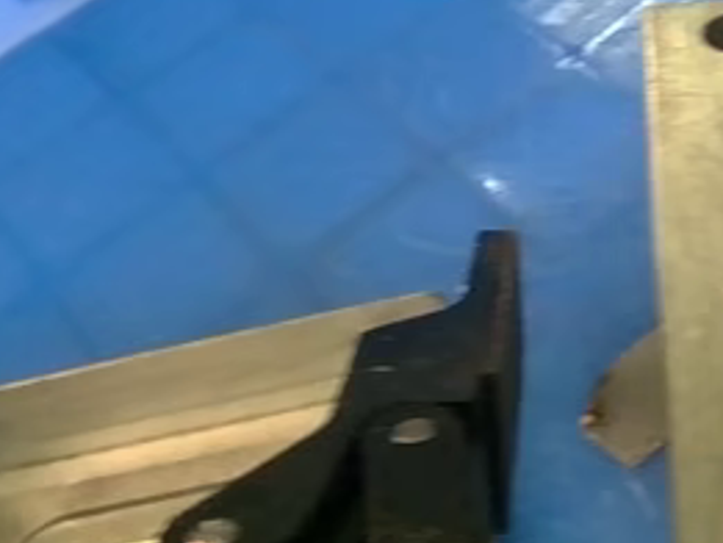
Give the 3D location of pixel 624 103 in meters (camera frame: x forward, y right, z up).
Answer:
(0.211, 0.047, 0.030)

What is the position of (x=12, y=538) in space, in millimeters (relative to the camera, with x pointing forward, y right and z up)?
(192, -50, -39)

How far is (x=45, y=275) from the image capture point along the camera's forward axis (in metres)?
0.235

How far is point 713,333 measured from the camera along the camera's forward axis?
145 millimetres

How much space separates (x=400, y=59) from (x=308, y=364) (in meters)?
0.080

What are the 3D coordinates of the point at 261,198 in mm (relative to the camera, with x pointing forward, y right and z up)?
(228, -17, 14)

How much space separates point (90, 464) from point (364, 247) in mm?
56

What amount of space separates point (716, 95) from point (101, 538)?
0.362 ft

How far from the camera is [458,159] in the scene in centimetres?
21.7

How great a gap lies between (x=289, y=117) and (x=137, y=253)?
0.125 feet

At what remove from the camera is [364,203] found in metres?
0.218

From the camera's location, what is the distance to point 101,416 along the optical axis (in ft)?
0.620

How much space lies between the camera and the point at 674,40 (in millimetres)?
175

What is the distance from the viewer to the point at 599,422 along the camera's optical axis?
0.174m

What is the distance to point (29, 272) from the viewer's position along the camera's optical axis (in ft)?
0.777

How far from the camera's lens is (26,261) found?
0.238 metres
